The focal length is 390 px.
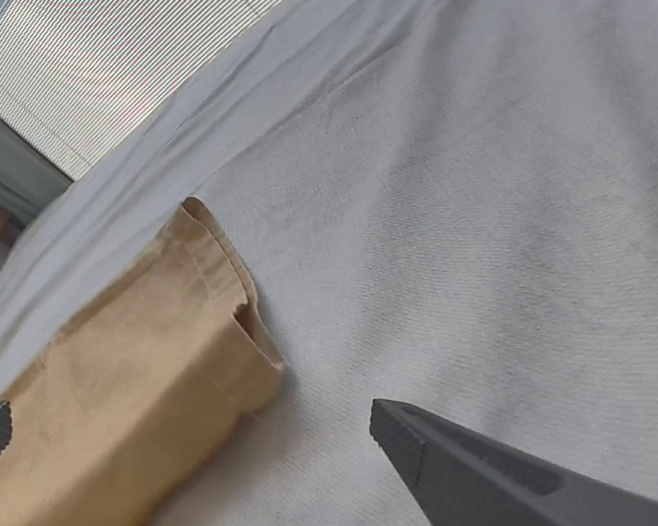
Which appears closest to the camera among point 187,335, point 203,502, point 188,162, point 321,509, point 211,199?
point 321,509

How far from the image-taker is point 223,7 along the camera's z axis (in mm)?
900

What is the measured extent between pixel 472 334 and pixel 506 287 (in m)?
0.020

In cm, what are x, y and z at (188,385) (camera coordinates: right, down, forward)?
(-4.8, 4.5, 13.0)

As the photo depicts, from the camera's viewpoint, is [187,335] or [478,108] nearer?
[478,108]

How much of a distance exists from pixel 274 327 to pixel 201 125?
0.404 m

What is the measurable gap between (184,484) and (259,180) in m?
0.214

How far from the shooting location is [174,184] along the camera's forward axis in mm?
408

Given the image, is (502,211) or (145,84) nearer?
(502,211)

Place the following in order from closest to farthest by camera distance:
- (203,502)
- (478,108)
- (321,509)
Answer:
(321,509) → (203,502) → (478,108)

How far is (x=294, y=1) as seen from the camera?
669 mm

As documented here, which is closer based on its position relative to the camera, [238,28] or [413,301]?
[413,301]

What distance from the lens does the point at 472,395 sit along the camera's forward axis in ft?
0.409

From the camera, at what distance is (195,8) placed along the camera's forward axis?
0.882 meters

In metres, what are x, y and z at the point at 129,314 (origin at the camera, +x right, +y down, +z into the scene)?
(-0.154, 0.045, 0.279)

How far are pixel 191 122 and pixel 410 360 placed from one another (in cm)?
53.2

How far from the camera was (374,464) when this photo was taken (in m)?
0.127

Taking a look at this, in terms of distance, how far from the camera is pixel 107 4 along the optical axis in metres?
0.800

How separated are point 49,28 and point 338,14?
0.962 m

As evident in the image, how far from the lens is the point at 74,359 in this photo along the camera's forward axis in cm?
28.1

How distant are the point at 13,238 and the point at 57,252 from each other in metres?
0.768

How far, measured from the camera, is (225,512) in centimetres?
13.9

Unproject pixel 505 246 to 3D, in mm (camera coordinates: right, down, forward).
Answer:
(67, -5, 148)
